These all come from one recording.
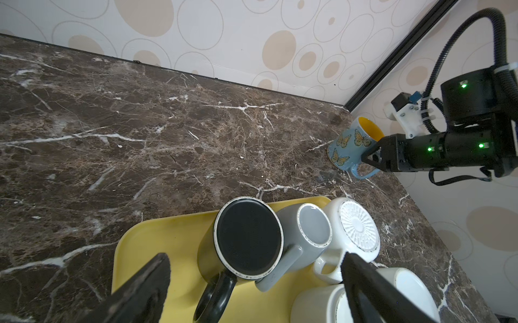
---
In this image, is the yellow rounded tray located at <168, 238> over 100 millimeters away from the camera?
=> Yes.
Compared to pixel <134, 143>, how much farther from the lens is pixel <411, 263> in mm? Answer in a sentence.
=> The gap is 107 millimeters.
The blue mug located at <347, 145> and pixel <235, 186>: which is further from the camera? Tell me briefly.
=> The blue mug located at <347, 145>, by depth.
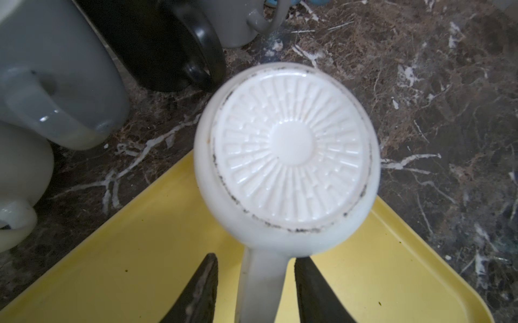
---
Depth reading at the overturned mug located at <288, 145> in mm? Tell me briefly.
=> Roughly 83 millimeters.
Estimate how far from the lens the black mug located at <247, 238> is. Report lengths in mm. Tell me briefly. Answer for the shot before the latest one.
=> 189 millimeters.
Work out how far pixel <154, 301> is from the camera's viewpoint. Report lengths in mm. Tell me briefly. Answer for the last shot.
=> About 135 millimeters from the camera.
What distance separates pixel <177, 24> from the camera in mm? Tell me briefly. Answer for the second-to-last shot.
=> 409 millimeters or so.
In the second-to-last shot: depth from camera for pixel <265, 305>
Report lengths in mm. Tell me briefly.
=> Looks like 248 millimeters.
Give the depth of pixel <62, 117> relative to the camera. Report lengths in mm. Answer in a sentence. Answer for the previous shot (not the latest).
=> The camera is 277 millimeters from pixel <62, 117>.
